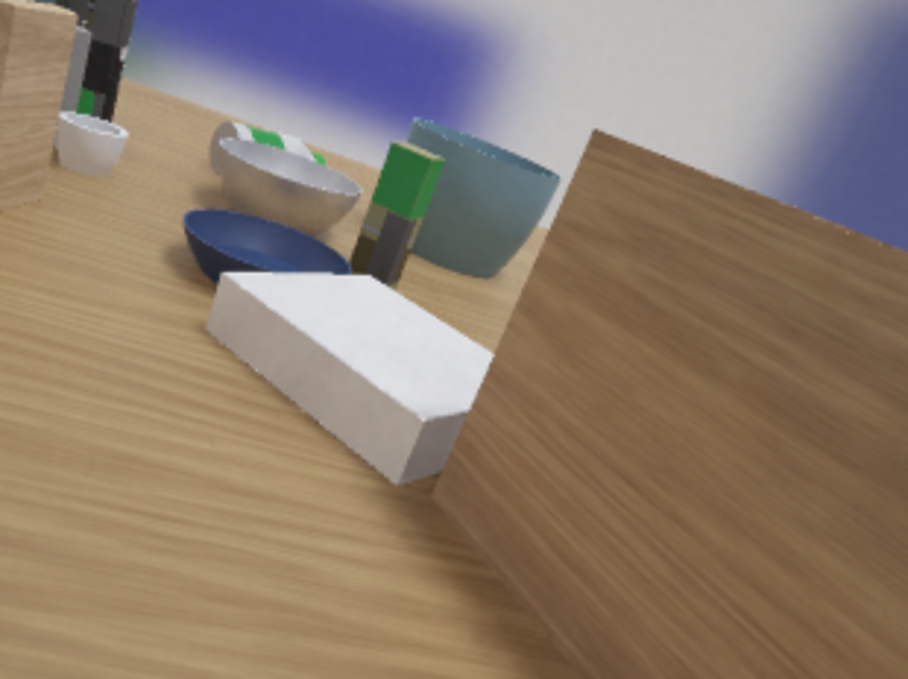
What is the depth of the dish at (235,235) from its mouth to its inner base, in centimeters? 2.0 cm
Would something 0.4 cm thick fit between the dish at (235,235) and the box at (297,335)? Yep
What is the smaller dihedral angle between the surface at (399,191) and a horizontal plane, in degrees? 89 degrees
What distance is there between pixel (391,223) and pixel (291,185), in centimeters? 11.4 cm
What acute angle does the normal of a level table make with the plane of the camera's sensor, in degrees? 18 degrees
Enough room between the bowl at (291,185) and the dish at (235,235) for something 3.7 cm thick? Yep
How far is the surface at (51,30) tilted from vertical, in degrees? 0 degrees
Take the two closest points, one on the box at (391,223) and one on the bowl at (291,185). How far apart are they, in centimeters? 7.6 cm
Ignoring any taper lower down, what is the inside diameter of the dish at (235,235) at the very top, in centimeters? 10.7 cm
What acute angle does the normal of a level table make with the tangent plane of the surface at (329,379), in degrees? 0 degrees
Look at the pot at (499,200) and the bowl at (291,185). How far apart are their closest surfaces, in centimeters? 5.7 cm
